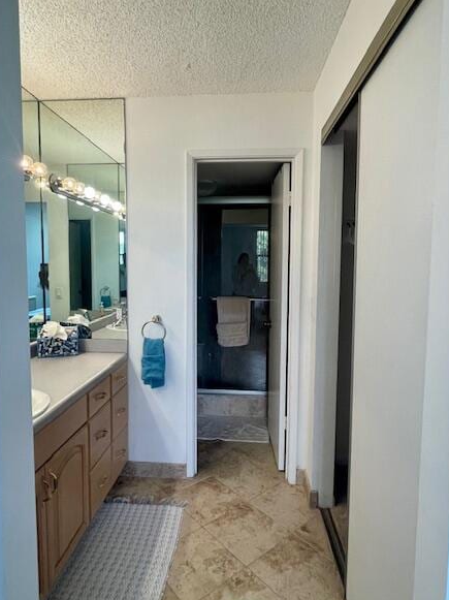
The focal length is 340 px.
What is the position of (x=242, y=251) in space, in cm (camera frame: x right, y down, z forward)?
(19, -52, 363)

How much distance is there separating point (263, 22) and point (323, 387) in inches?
72.8

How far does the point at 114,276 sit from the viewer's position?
231cm

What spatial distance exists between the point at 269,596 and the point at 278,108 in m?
2.53

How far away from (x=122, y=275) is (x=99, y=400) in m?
0.85

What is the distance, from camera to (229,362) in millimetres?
3604

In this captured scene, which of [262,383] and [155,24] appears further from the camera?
[262,383]

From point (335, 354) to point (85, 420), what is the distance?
1392mm

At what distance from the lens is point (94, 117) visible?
7.12 feet

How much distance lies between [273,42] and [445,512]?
1.88m

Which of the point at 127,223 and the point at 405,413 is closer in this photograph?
the point at 405,413

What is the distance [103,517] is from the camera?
6.31 ft

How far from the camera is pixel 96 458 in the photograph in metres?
1.78

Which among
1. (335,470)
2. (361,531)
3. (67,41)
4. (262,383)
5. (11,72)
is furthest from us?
(262,383)

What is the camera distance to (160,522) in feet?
6.22

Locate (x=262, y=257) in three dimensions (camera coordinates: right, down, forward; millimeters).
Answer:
(400, -448, 3575)

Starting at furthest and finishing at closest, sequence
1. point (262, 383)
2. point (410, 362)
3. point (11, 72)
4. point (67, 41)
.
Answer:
point (262, 383)
point (67, 41)
point (410, 362)
point (11, 72)

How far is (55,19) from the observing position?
142 centimetres

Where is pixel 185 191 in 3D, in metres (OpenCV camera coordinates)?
(-0.25, -0.69, 2.15)

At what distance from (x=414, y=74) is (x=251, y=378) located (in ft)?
9.74

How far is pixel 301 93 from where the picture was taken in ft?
6.78

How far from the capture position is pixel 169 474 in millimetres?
2310

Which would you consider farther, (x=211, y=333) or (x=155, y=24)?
(x=211, y=333)
